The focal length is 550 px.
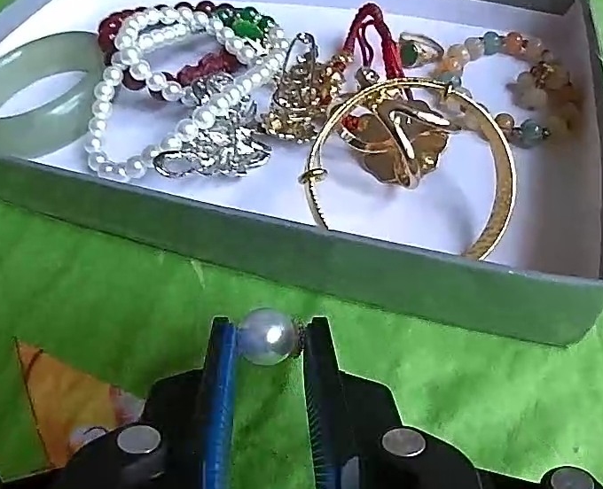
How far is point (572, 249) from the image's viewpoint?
0.502ft

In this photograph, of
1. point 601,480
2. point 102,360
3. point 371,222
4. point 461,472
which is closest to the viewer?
point 461,472

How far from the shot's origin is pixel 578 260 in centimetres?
14.7

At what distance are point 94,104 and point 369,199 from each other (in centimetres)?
10.8

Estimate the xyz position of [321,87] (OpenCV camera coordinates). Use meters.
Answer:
(0.008, -0.061, 0.205)

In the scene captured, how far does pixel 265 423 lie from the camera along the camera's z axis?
0.134m

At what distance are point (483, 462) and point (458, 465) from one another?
0.054 m

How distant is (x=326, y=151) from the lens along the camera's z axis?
191 millimetres

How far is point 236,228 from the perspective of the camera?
0.141 metres

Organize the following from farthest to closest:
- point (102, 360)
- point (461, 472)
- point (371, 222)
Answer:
point (371, 222), point (102, 360), point (461, 472)

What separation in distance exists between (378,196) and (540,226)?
5.4 centimetres

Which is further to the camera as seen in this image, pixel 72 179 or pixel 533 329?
pixel 72 179

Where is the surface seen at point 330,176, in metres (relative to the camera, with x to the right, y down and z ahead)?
(0.010, -0.023, 0.184)

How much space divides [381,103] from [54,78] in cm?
17.1

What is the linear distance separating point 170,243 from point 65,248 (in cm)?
4.4

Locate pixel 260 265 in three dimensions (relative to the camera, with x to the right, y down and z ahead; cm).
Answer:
(-1.1, 0.6, 15.3)

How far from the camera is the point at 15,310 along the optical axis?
16.1cm

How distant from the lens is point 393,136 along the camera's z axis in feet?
0.535

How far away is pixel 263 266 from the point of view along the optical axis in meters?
0.153

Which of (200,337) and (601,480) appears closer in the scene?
(601,480)

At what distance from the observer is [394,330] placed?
5.78 inches

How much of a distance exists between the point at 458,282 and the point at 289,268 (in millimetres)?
46
